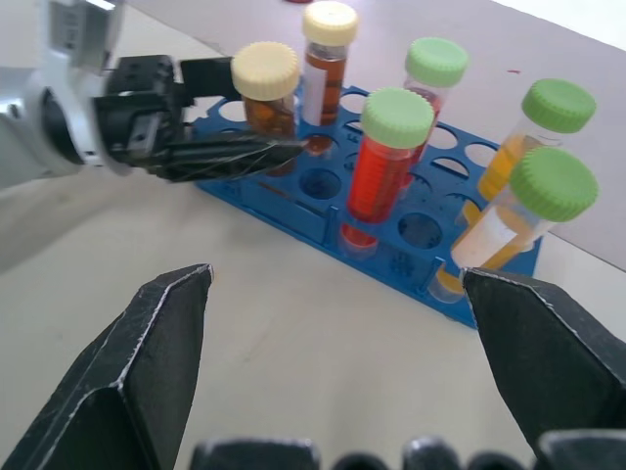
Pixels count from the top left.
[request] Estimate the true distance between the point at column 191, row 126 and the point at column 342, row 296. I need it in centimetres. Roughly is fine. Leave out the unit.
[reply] 15
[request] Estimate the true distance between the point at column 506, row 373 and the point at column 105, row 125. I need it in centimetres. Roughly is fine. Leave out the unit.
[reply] 21
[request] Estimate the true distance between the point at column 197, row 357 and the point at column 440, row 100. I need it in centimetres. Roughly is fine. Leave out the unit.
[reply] 21
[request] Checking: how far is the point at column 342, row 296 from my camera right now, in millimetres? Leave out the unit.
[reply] 260
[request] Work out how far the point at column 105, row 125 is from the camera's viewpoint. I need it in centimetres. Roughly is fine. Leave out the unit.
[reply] 20
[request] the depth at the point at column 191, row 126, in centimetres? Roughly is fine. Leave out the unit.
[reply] 25
